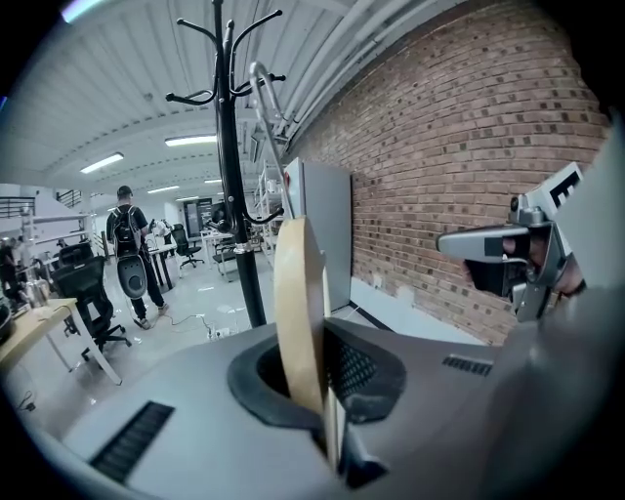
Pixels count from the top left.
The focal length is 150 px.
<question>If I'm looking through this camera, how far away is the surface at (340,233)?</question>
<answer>137 centimetres.</answer>
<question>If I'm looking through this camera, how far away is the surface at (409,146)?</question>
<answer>79 centimetres.</answer>
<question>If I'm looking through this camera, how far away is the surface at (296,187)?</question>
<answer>114 centimetres.</answer>
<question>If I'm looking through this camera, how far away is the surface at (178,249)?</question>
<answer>285 centimetres.</answer>
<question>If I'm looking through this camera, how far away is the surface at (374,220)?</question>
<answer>121 centimetres.</answer>
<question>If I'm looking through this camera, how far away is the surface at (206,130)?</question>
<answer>188 centimetres.</answer>
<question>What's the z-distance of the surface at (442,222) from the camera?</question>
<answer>72 centimetres.</answer>
